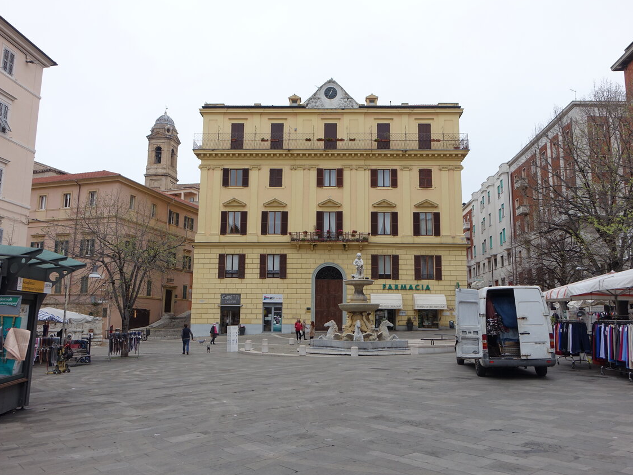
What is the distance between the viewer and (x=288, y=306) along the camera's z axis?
38.3 meters

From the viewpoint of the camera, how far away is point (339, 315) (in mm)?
38400

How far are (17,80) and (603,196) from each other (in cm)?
3232

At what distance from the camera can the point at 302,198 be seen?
40.0 m

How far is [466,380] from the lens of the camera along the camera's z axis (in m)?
12.8

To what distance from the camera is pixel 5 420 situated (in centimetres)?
839

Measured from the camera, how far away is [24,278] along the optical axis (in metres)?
8.72

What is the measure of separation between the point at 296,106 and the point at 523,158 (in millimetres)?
22482

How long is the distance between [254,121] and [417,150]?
13656mm

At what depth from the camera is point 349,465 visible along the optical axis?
5.62 meters

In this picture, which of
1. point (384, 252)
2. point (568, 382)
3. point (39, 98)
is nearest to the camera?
point (568, 382)

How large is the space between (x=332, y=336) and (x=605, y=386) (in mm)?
14277

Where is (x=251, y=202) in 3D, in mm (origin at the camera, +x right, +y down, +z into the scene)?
(-5227, -2814, 39850)

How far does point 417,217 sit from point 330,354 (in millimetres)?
20051

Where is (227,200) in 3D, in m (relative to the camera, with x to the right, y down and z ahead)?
(-7.17, -2.95, 39.87)

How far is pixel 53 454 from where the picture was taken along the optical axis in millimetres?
6310

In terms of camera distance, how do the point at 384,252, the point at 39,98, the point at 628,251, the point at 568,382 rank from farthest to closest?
1. the point at 384,252
2. the point at 39,98
3. the point at 628,251
4. the point at 568,382

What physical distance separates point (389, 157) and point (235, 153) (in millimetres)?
12581

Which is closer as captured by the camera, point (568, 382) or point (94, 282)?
point (568, 382)

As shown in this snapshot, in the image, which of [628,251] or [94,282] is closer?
[628,251]

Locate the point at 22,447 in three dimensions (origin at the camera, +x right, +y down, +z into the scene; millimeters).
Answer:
(-3912, 2789, 6682)

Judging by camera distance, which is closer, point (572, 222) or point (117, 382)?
point (117, 382)

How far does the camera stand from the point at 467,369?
607 inches
